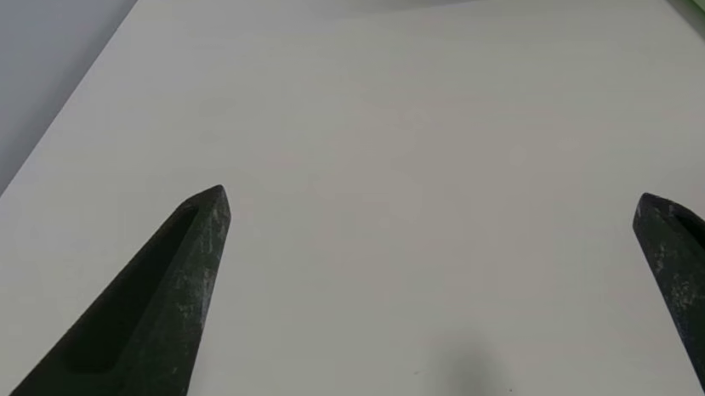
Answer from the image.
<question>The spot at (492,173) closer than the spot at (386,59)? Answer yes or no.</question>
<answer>Yes.</answer>
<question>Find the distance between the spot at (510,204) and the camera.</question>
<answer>0.244 meters from the camera.</answer>
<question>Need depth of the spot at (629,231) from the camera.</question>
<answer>That's 0.219 meters.</answer>
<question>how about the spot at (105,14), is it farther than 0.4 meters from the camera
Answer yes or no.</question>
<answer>Yes.</answer>
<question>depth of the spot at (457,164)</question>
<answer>Roughly 0.271 meters from the viewpoint.</answer>
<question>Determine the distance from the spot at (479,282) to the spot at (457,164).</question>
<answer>Just about 0.075 meters.</answer>
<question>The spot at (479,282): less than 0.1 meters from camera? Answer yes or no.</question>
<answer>No.</answer>
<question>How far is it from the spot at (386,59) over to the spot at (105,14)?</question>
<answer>My estimate is 0.272 meters.</answer>
